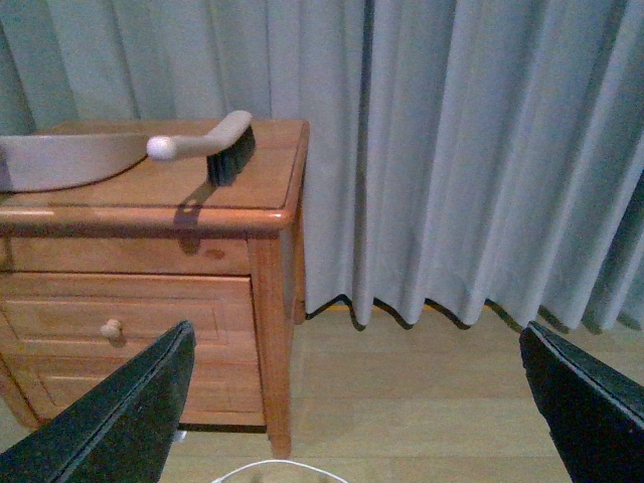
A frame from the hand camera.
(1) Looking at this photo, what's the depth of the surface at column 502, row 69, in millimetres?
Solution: Approx. 711 millimetres.
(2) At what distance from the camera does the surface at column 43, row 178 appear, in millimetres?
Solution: Approx. 479 millimetres.
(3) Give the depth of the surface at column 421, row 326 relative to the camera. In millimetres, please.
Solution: Approx. 1045 millimetres.
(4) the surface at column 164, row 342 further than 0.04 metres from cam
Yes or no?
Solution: Yes.
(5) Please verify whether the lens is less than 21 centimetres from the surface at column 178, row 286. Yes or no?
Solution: No.
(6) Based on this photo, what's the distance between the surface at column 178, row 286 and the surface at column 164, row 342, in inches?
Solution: Approx. 17.4 inches.
